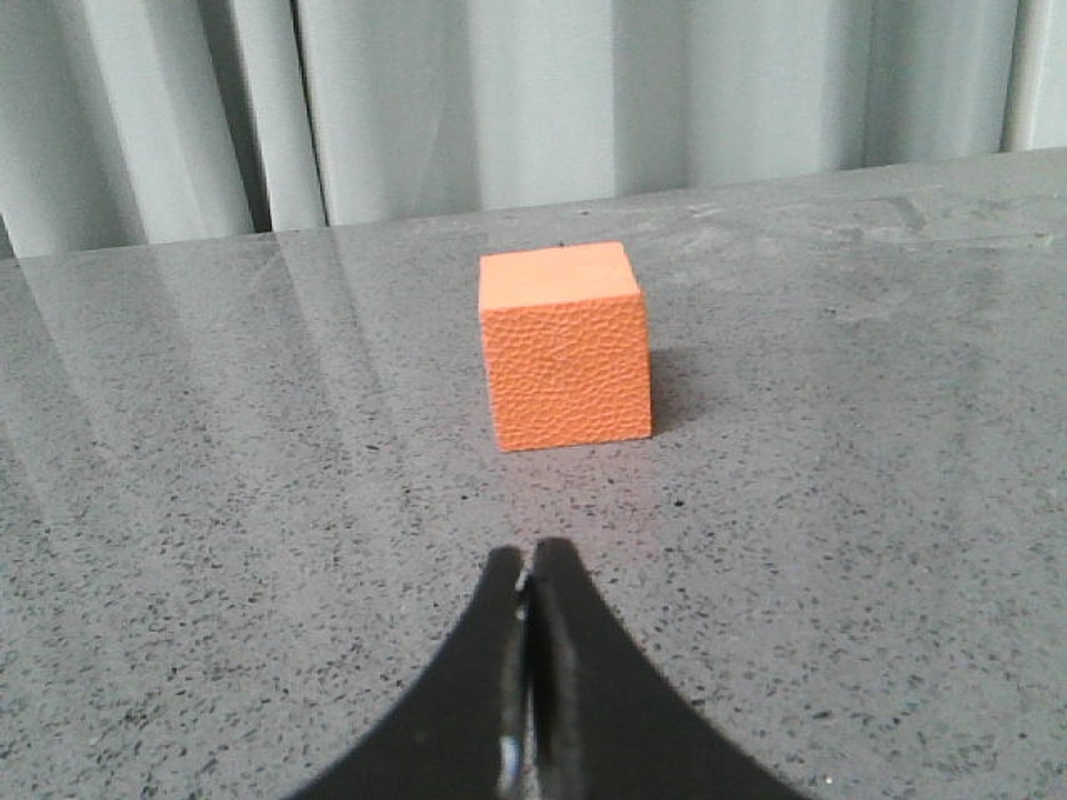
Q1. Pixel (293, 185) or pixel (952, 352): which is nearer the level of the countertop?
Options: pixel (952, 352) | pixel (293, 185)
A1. pixel (952, 352)

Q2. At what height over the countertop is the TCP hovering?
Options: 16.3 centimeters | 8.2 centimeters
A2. 8.2 centimeters

